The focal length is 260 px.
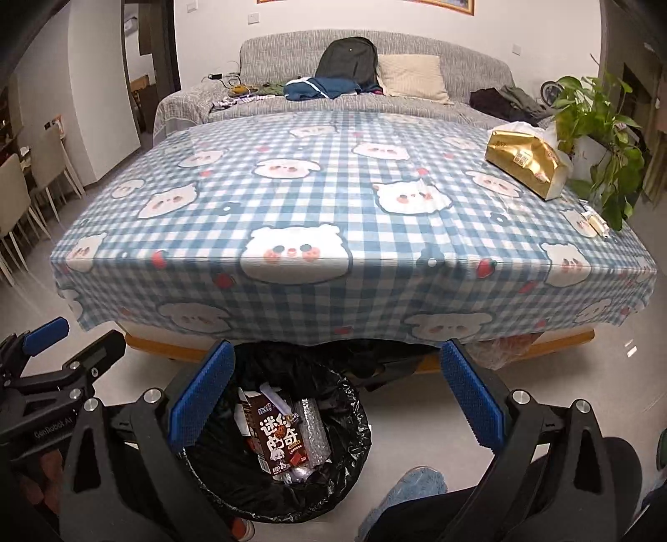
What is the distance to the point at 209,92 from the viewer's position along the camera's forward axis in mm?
1009

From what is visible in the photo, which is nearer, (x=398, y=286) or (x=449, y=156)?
(x=398, y=286)

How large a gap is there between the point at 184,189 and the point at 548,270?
506mm

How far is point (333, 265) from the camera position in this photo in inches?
9.01

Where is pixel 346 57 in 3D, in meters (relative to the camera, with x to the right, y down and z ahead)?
(0.041, -1.304, 1.165)

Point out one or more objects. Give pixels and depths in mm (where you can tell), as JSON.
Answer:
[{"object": "clear crushed bottle", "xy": [314, 429]}, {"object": "grey sofa", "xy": [410, 46]}, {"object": "black liner", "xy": [354, 421], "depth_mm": 307}, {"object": "gold packet", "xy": [525, 166], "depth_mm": 345}, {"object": "brown drink carton", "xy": [279, 437], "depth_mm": 397}, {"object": "potted plant", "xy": [600, 124]}]

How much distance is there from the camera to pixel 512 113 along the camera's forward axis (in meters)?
1.101

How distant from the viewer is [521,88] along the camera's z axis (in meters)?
1.251

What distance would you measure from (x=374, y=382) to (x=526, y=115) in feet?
5.631

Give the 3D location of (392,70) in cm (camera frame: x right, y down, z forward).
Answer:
(31.4, -119.0, 115.6)

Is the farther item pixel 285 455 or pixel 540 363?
pixel 540 363

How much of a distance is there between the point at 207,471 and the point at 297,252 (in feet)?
1.159

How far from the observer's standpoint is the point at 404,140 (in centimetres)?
45.9

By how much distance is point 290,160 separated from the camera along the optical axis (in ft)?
1.225

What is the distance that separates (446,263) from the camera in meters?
0.228

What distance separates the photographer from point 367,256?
0.749 feet

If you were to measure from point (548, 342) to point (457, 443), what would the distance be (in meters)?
0.333

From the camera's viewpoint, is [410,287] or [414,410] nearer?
[410,287]
